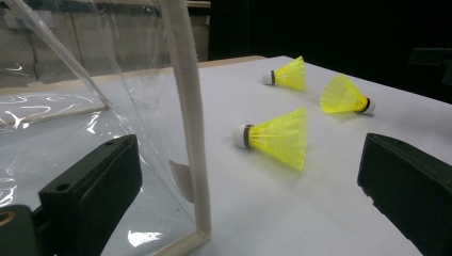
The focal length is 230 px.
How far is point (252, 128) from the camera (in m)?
0.258
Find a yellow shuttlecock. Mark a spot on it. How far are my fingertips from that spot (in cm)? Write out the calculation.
Where the fingertips would meet: at (246, 143), depth ≈ 11.4 cm
Yellow shuttlecock: at (276, 137), depth ≈ 23.1 cm
Forward = object depth - fingertip depth = 23.1 - 11.4 = 11.7 cm
Right of the fingertips ≈ 4.0 cm
Down from the fingertips ≈ 0.2 cm
Total distance = sqrt(forward^2 + right^2 + down^2) = sqrt(11.7^2 + 4.0^2 + 0.2^2) = 12.4 cm
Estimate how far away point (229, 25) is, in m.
1.441
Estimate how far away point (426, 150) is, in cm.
30.4
